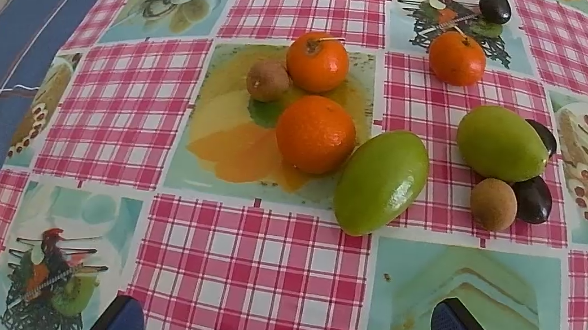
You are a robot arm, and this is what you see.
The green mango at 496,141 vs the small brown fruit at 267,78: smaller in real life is the small brown fruit.
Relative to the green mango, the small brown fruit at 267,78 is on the left in the image.
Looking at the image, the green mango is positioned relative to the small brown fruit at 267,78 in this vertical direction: down.
